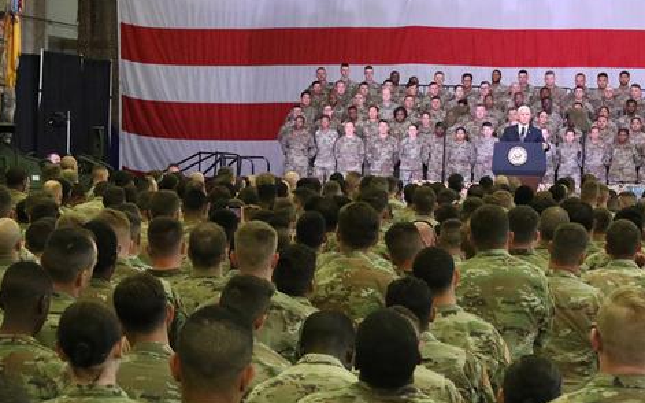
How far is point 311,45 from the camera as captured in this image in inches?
877

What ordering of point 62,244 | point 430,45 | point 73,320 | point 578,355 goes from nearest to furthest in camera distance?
point 73,320 → point 62,244 → point 578,355 → point 430,45

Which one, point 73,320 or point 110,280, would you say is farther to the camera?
point 110,280

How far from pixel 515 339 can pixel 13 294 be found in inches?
92.0

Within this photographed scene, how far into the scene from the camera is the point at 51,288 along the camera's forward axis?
172 inches

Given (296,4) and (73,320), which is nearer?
(73,320)

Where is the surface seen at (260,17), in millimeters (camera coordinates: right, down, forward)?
(-951, -2841, 22448)

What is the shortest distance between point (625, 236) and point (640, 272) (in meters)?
0.19

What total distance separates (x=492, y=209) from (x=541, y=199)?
336cm

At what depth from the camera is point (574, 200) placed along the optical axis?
8.47 metres

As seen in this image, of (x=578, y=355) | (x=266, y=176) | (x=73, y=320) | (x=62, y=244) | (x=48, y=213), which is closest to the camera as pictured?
(x=73, y=320)

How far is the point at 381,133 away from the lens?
2014 cm

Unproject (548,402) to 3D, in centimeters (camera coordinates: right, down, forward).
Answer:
(61, 54, 398)

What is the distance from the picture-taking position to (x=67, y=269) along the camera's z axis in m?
4.91

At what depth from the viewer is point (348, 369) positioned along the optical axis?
4117 millimetres

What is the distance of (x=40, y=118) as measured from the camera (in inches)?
814

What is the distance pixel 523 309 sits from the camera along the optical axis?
19.2 feet

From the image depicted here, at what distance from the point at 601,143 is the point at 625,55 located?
2234mm

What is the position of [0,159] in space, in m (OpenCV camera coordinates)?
(-3.75, -0.49, 16.77)

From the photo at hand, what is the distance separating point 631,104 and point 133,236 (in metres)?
13.8

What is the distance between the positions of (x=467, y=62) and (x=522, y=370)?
58.6ft

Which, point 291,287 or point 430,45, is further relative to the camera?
point 430,45

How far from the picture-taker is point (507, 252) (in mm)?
6181
